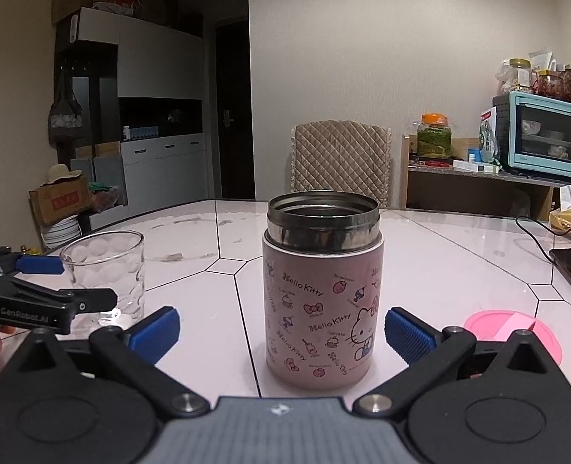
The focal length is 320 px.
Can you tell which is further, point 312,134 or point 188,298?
point 312,134

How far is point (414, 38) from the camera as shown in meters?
1.13

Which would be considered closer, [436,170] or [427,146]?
[436,170]

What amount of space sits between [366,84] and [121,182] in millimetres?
1804

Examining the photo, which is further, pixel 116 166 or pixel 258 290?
pixel 116 166

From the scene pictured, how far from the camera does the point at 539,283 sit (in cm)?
31.9

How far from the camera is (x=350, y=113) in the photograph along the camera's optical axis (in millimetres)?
1340

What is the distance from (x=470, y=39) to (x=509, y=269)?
4.019 ft

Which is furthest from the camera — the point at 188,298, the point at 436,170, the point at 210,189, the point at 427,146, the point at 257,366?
the point at 210,189

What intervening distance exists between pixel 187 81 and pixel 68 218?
165.2 cm

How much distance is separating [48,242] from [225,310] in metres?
2.02

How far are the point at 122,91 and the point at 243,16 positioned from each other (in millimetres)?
1410

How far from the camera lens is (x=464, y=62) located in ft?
3.57

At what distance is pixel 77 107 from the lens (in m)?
1.82

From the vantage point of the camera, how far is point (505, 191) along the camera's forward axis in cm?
113.4

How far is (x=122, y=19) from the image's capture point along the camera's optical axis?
1.76 meters

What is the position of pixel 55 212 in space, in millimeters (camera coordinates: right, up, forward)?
(-1453, 130, 1651)

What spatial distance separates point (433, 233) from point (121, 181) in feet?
7.23

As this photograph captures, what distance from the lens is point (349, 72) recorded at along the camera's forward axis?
4.202 feet

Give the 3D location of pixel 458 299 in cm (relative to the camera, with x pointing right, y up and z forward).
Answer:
(19.1, -7.4, 31.2)

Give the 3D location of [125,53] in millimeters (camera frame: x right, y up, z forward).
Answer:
(-1185, 1330, 1899)

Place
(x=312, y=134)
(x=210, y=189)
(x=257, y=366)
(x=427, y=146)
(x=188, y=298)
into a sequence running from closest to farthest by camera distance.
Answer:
(x=257, y=366), (x=188, y=298), (x=427, y=146), (x=312, y=134), (x=210, y=189)

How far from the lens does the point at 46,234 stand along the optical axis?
1.66m
